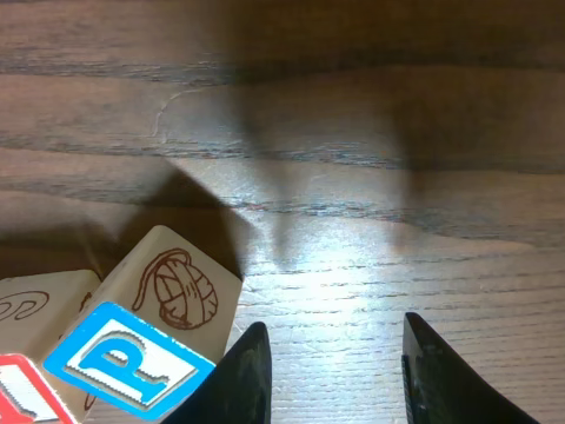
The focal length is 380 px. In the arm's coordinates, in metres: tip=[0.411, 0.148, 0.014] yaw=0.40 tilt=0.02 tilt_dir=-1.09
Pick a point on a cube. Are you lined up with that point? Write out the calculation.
Cube: pixel (139, 351)
Going straight down, the gripper lands at: (325, 293)
Gap right in the picture: about -0.042 m
Gap up in the picture: about 0.007 m (as if seen from straight overhead; perspective puts the point's pixel below the landing spot)
Picture right, in the arm's axes = (cos(yaw), sin(yaw)) = (cos(0.40), sin(0.40)) = (0.921, 0.389)
Picture up, in the arm's axes = (-sin(yaw), cos(yaw)) = (-0.389, 0.921)
Move = gap right * picture right + gap up * picture up = -0.042 * (0.921, 0.389) + 0.007 * (-0.389, 0.921) = (-0.041, -0.010) m
New position = tip + move = (0.411, 0.148) + (-0.041, -0.010) = (0.370, 0.138) m
Length of the move = sqrt((-0.041)^2 + (-0.010)^2) = 0.042 m
Lined up (within 0.02 m)? 0.042 >= 0.02, so no
